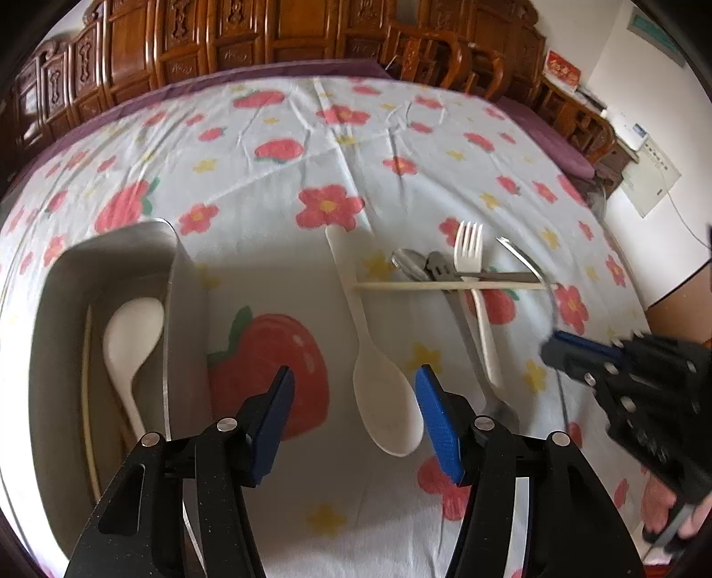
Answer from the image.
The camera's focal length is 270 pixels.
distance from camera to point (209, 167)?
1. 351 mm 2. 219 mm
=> 2.
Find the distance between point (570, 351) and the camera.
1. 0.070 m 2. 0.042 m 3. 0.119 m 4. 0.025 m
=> 3.
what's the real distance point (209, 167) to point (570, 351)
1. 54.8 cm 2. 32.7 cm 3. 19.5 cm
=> 2.
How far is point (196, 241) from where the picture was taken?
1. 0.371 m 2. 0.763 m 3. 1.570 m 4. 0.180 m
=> 4.
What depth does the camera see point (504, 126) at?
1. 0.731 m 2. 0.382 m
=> 2.
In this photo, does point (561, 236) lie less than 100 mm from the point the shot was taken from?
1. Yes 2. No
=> 2.
